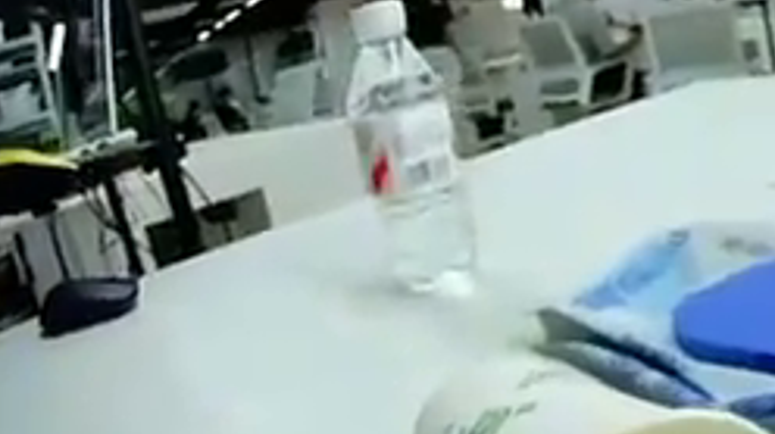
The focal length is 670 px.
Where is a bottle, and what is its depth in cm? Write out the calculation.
Pixel: (395, 104)
Endpoints: (360, 160), (451, 137)
Size in pixels = sqrt((451 - 360)^2 + (160 - 137)^2) = 94 px
Real size: about 5.7 cm
Distance = focal length * real size / size in pixels = 670 * 5.7 / 94 = 40.6 cm
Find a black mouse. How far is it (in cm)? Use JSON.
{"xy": [76, 304], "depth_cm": 47.7}
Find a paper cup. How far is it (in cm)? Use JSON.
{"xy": [520, 429], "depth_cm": 12.5}
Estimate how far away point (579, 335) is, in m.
0.284
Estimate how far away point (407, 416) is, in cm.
27.2
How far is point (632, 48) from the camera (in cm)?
327.6
